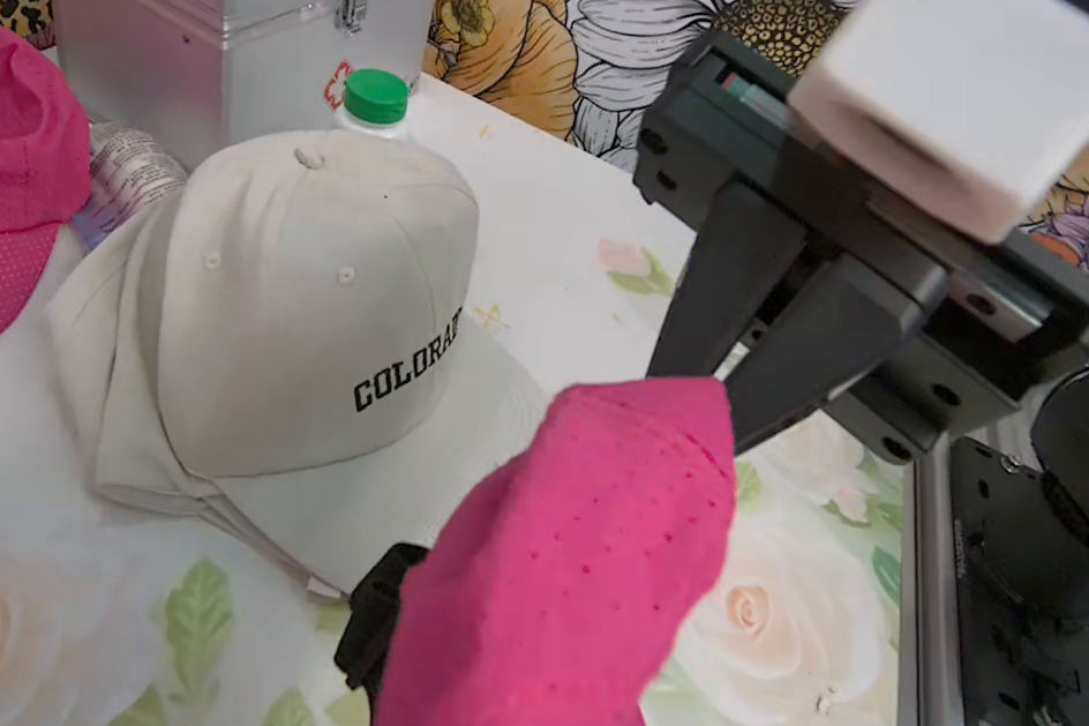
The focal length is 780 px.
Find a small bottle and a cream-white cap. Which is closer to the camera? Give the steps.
Small bottle: at (377, 92), depth ≈ 48.4 cm
Cream-white cap: at (293, 396), depth ≈ 35.3 cm
Comparison: 35.3 < 48.4
Answer: cream-white cap
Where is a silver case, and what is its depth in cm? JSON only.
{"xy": [208, 40], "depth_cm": 47.1}
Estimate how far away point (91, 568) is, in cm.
34.5
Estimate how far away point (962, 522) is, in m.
0.475
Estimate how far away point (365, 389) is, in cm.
36.8
